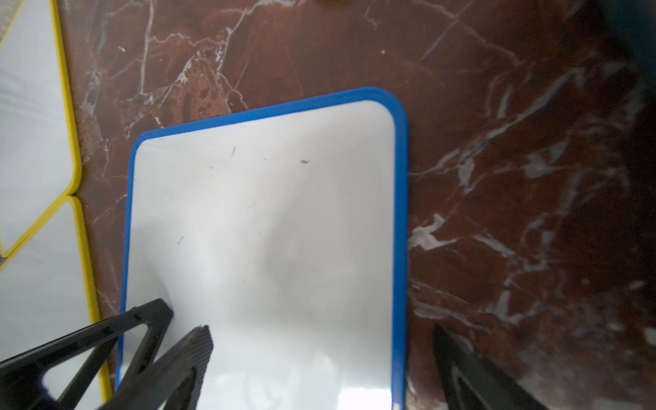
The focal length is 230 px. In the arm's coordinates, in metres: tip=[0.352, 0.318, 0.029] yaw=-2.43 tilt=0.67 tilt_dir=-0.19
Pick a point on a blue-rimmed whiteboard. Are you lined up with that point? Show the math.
Blue-rimmed whiteboard: at (267, 217)
Going straight down, the gripper lands at: (340, 317)
Error right in the picture ≈ -0.044 m
Error up in the picture ≈ 0.046 m
Picture right, in the arm's axes = (cos(yaw), sin(yaw)) = (cos(-2.43), sin(-2.43)) = (-0.757, -0.653)
Picture up, in the arm's axes = (-sin(yaw), cos(yaw)) = (0.653, -0.757)
Move = error right · picture right + error up · picture up = -0.044 · (-0.757, -0.653) + 0.046 · (0.653, -0.757) = (0.063, -0.006) m
Goal = tip + move = (0.352, 0.318) + (0.063, -0.006) = (0.415, 0.312) m
Length of the move = √(0.063² + (-0.006)²) = 0.063 m
Lined up (within 0.02 m)? 0.063 ≥ 0.02, so no
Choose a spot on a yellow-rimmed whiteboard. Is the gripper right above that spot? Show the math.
Yellow-rimmed whiteboard: at (49, 303)
Going straight down, the gripper lands at: (340, 317)
Error right in the picture ≈ -0.320 m
Error up in the picture ≈ -0.041 m, after correcting for the viewing angle (in raw pixels, the point is above the landing spot)
Picture right, in the arm's axes = (cos(yaw), sin(yaw)) = (cos(-2.43), sin(-2.43)) = (-0.757, -0.653)
Picture up, in the arm's axes = (-sin(yaw), cos(yaw)) = (0.653, -0.757)
Move = error right · picture right + error up · picture up = -0.320 · (-0.757, -0.653) + (-0.041) · (0.653, -0.757) = (0.215, 0.240) m
Goal = tip + move = (0.352, 0.318) + (0.215, 0.240) = (0.567, 0.558) m
Length of the move = √(0.215² + 0.240²) = 0.322 m
Lined up (within 0.02 m)? 0.322 ≥ 0.02, so no
